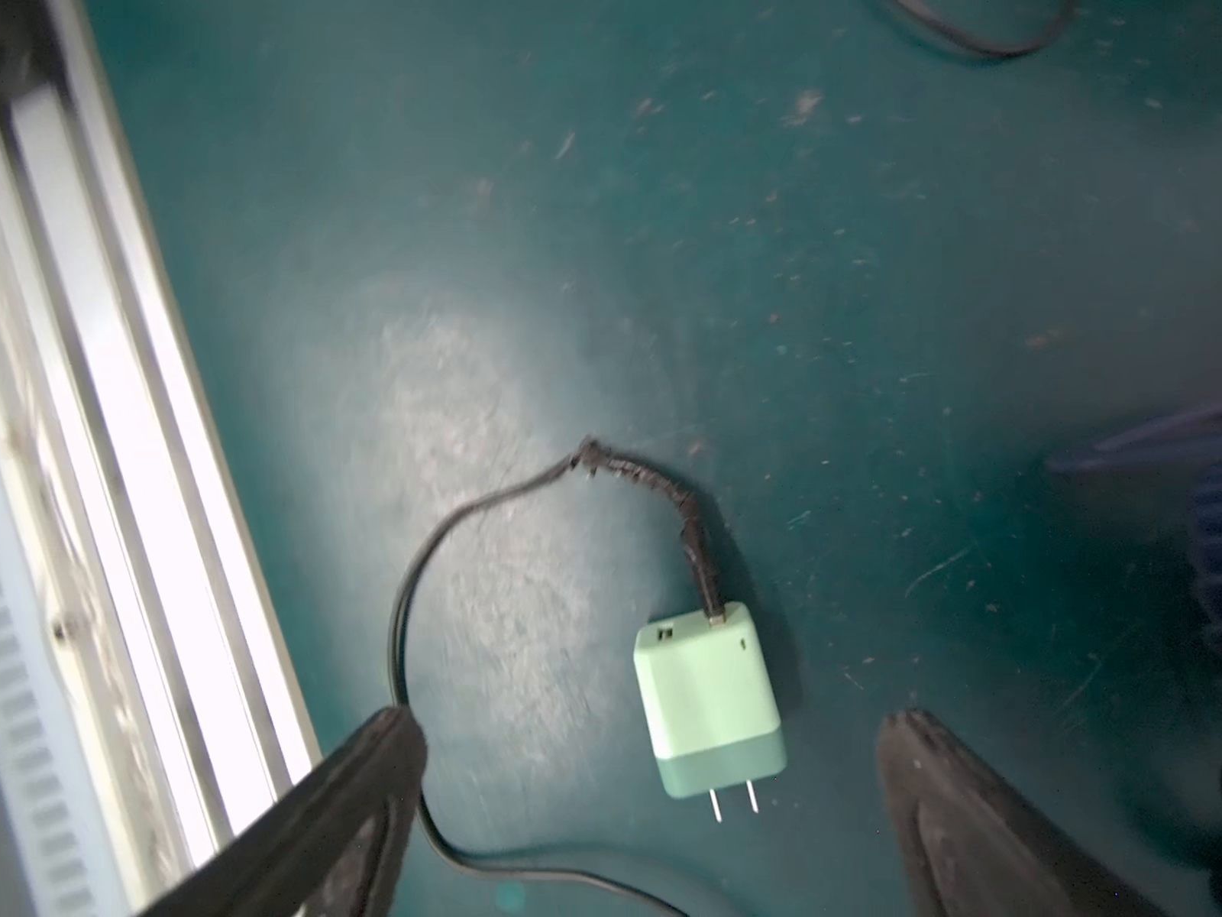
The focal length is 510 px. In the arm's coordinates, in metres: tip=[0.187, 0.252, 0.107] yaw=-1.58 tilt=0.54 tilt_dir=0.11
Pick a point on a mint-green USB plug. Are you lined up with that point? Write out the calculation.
Mint-green USB plug: pixel (708, 695)
Spot straight below the gripper: (658, 620)
Gap right in the image ≈ 0.017 m
Gap up in the image ≈ -0.018 m
Image right, in the arm's axes = (cos(yaw), sin(yaw)) = (cos(-1.58), sin(-1.58)) = (-0.009, -1.000)
Image up, in the arm's axes = (-sin(yaw), cos(yaw)) = (1.000, -0.009)
Move = gap right * image right + gap up * image up = 0.017 * (-0.009, -1.000) + (-0.018) * (1.000, -0.009) = (-0.018, -0.017) m
New position = tip + move = (0.187, 0.252) + (-0.018, -0.017) = (0.169, 0.235) m
Length of the move = sqrt((-0.018)^2 + (-0.017)^2) = 0.025 m
Lined up (within 0.02 m)? 0.025 >= 0.02, so no
